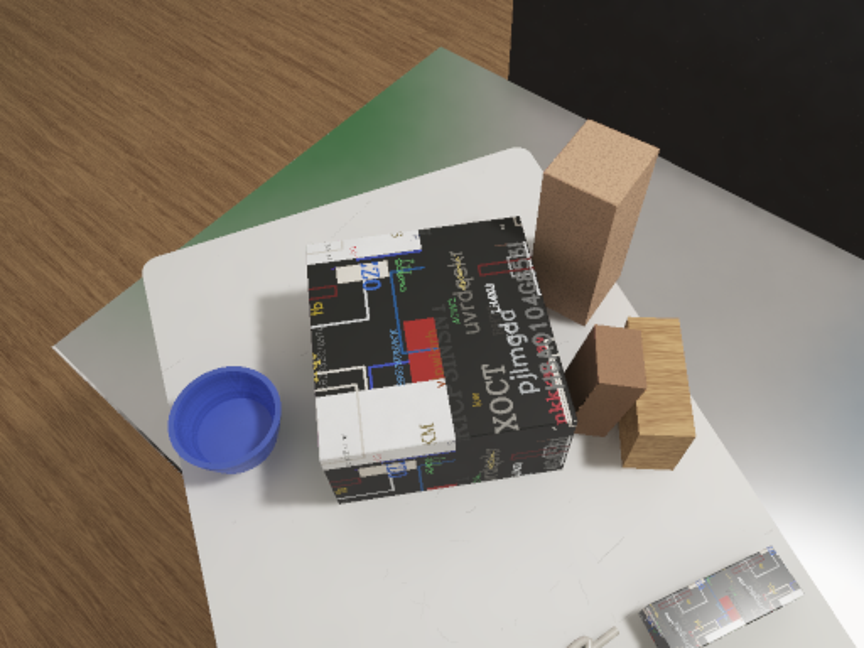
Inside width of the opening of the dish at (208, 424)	3 inches
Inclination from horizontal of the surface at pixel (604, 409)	90°
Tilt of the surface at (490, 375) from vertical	90°
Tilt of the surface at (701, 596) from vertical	90°
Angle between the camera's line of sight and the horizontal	57°
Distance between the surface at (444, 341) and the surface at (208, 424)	8 inches
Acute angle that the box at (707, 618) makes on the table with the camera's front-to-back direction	70°
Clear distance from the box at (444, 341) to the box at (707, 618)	4 inches
